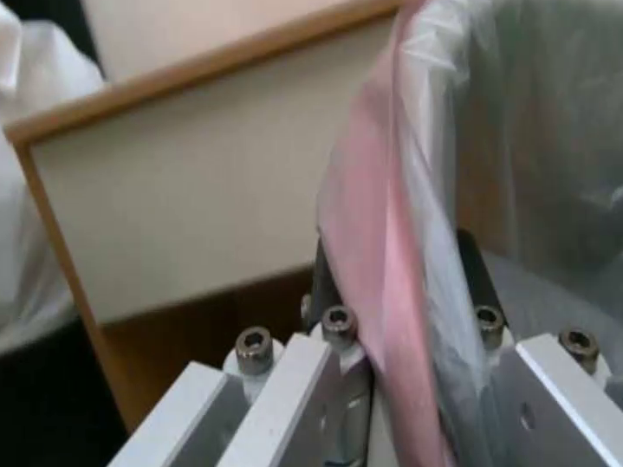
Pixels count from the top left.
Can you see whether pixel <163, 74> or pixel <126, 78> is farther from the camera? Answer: pixel <126, 78>
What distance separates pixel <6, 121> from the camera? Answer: 49.2 cm
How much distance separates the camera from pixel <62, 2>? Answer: 65.7 cm
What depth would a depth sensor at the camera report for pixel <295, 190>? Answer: 38.3 cm
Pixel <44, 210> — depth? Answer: 42.1 cm
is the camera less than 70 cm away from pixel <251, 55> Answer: yes
